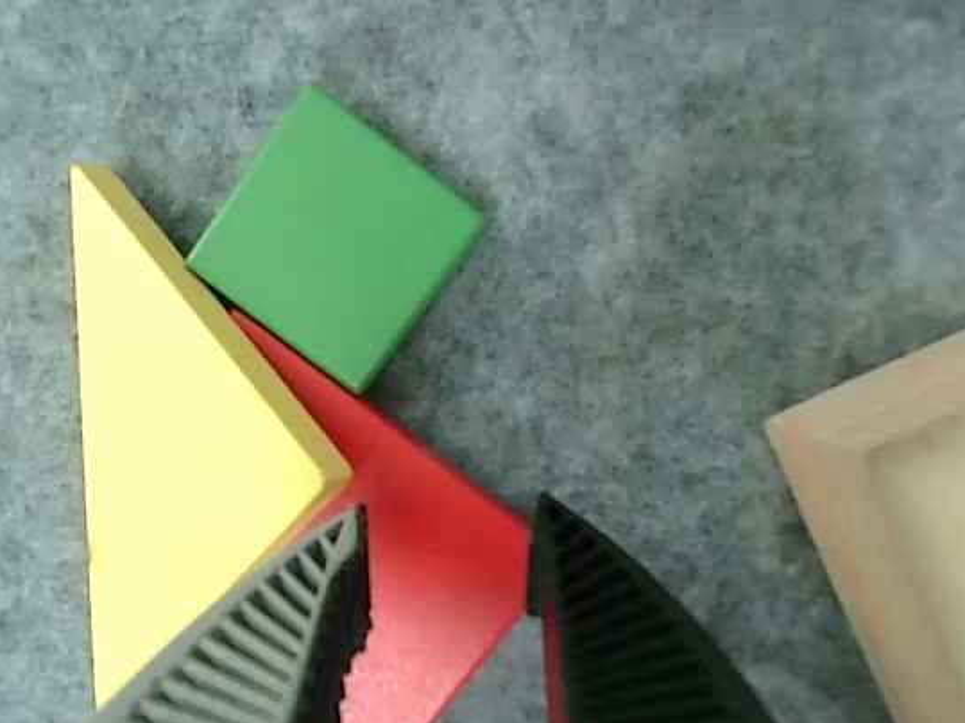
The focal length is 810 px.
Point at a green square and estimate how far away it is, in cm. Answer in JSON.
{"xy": [339, 235], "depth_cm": 12.8}
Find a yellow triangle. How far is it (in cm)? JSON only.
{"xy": [178, 439], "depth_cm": 12.8}
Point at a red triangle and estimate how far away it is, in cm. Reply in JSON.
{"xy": [421, 593], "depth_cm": 13.3}
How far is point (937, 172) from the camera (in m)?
0.126
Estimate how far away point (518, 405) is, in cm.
13.7
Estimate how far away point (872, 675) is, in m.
0.135
